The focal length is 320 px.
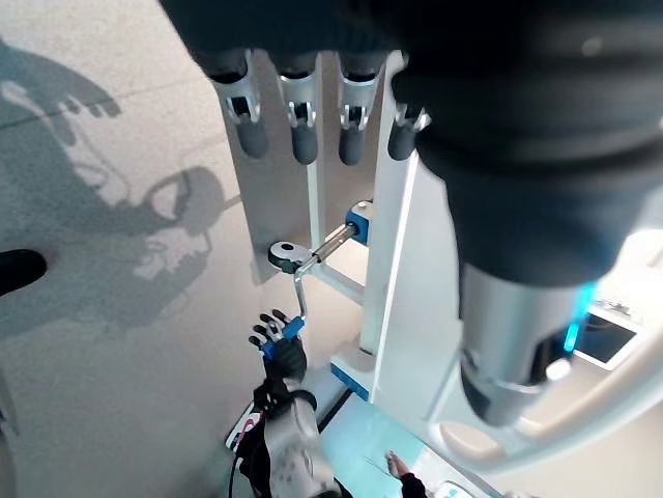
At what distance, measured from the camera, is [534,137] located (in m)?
0.053

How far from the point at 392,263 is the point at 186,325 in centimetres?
70.2

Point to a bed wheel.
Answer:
(282, 255)

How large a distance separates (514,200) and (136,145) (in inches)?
27.11

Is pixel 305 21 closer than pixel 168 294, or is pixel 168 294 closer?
pixel 305 21

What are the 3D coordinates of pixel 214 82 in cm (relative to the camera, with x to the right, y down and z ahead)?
(-4.3, -6.5, 11.6)

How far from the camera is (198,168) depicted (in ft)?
2.278

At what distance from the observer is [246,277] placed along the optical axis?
3.254 ft

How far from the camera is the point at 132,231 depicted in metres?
0.658

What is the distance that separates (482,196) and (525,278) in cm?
2.1

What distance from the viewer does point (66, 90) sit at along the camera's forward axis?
1.584 ft

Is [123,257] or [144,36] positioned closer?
[144,36]

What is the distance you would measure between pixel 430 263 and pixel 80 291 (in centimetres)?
66.9

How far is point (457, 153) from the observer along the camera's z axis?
0.209 ft

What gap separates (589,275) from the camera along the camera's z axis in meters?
0.066

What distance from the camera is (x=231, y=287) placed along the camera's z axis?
964 millimetres

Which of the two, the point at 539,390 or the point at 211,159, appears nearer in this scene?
the point at 539,390

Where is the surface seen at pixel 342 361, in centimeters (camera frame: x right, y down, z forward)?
(1.1, 18.6, 62.9)
